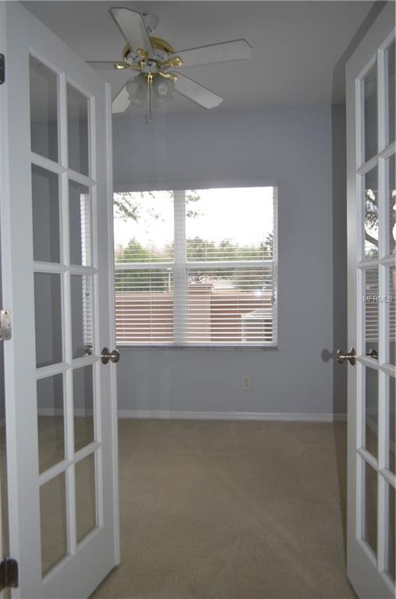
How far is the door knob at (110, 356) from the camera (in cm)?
181.2
